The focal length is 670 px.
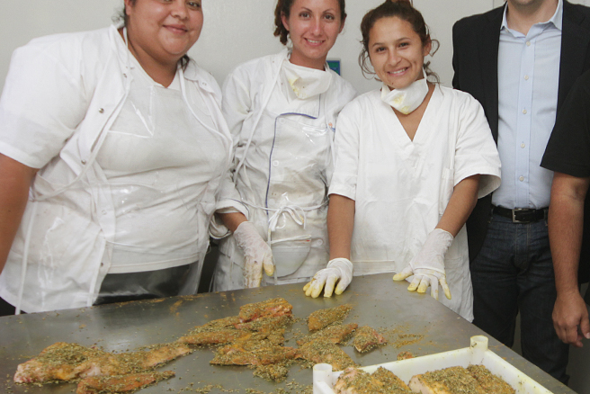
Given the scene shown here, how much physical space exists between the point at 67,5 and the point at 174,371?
7.25 feet

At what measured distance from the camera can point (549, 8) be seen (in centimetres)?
221

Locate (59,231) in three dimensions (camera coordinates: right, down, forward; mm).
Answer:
(-655, 99, 1997)

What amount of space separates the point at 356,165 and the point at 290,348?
915 millimetres

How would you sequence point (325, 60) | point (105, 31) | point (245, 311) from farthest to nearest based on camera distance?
point (325, 60), point (105, 31), point (245, 311)

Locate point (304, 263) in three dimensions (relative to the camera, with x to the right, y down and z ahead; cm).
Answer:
(4, 24, 243)

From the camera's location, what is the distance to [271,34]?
10.8 feet

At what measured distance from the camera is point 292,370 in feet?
4.66

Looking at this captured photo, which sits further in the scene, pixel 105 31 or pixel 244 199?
pixel 244 199

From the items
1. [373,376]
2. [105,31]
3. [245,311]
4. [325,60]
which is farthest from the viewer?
[325,60]

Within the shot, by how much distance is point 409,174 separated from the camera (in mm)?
2238

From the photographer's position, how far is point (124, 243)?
2005 mm

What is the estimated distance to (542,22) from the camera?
2191mm

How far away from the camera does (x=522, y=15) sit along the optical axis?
2.24 metres

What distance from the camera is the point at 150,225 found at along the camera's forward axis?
203cm

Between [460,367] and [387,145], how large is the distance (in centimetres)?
112

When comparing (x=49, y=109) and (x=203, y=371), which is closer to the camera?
(x=203, y=371)

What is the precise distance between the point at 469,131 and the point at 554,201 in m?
0.43

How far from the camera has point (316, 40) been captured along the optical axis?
2.35m

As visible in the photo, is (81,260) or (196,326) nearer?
(196,326)

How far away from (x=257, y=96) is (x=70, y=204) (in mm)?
766

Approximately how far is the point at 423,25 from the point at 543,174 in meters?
0.66

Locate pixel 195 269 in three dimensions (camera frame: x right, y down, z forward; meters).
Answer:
(-0.32, 0.24, 2.27)
